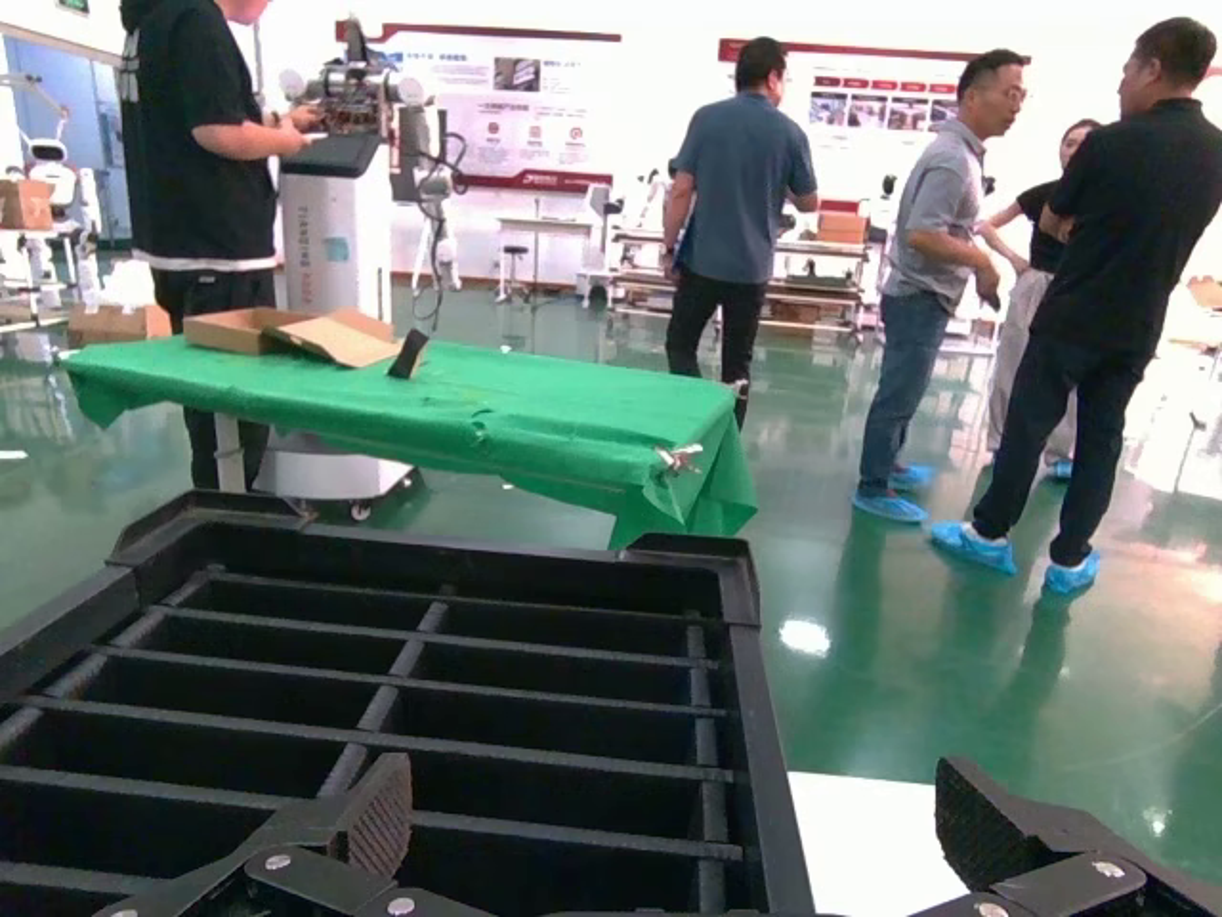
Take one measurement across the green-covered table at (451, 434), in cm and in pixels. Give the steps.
True size ≈ 133.2 cm
Edges: (72, 384), (752, 474)
Apparent size = √((752 − 72)² + (474 − 384)²) = 686 px
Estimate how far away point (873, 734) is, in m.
1.655
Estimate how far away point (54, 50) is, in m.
5.933
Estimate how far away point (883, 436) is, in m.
2.756
